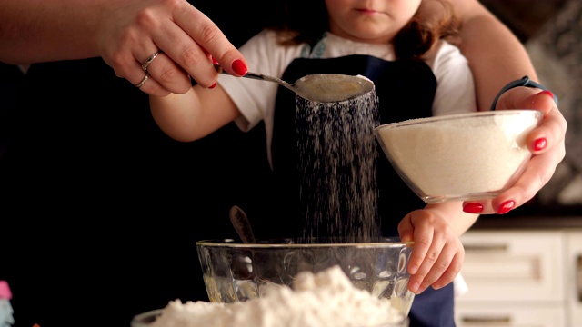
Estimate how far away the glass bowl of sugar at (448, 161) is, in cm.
72.3
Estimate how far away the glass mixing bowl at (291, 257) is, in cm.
66.1
